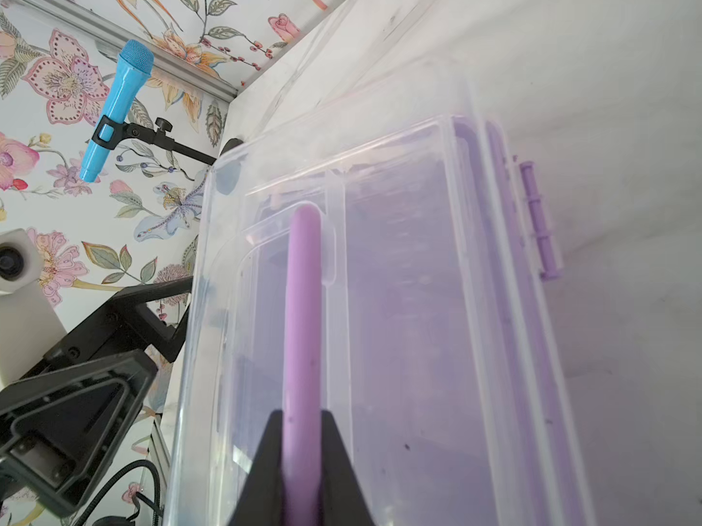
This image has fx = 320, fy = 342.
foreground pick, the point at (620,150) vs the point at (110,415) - The point at (110,415).
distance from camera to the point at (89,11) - 20.7 in.
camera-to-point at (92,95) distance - 22.4 in.
